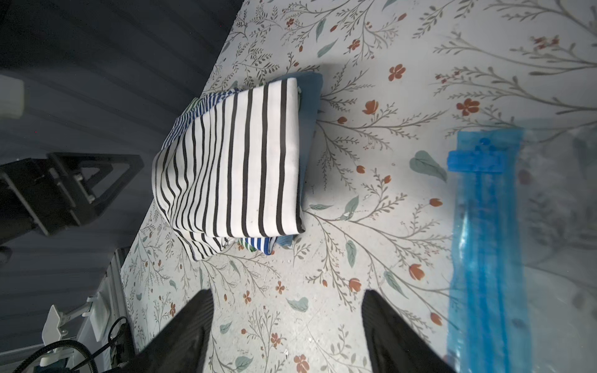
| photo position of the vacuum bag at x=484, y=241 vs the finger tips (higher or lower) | higher |
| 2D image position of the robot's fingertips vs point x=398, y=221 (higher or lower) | lower |
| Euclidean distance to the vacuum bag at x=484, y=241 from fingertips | 14.6 cm |
